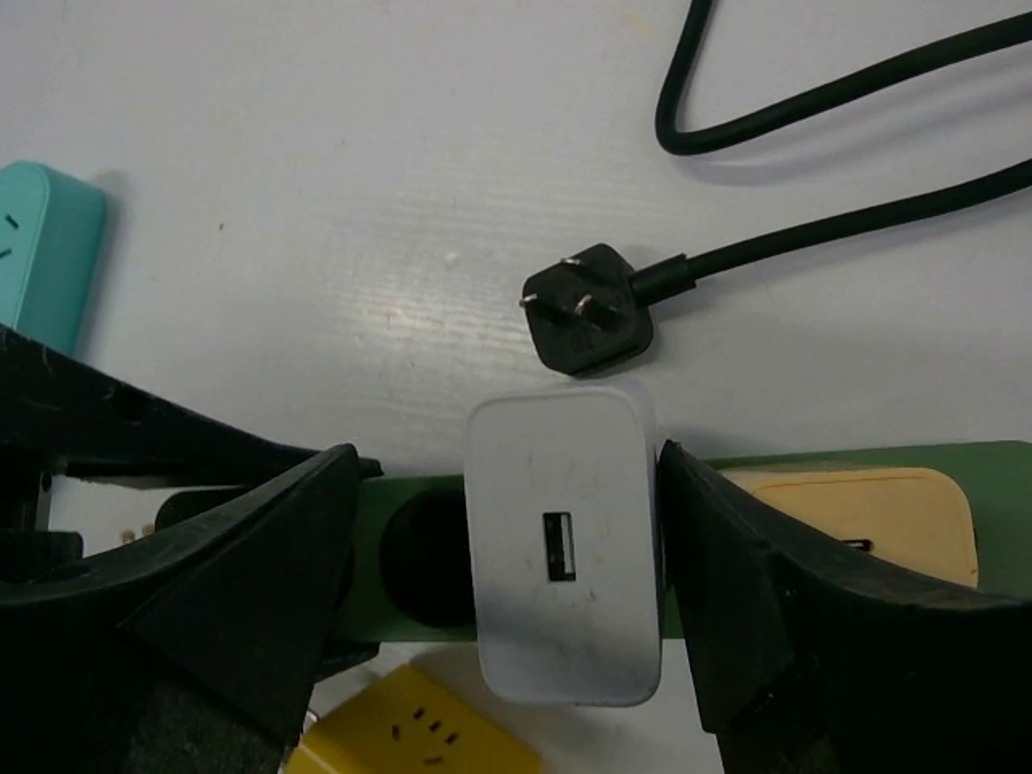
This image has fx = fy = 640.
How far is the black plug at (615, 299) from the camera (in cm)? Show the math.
Actual size ≈ 5.1 cm
Opposite edges: (532, 336), (687, 269)
Size in the image = √((687 − 532)² + (336 − 269)²) = 169 px
Depth = focal length × actual size ÷ size in the image = 640 × 5.1 ÷ 169 = 19.3 cm
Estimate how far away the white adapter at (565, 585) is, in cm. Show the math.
Actual size ≈ 6.0 cm
Opposite edges: (557, 391), (570, 702)
Size in the image = √((570 − 557)² + (702 − 391)²) = 311 px
Depth = focal length × actual size ÷ size in the image = 640 × 6.0 ÷ 311 = 12.3 cm
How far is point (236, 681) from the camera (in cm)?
9.0
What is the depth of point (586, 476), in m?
0.12
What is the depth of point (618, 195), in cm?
21.6
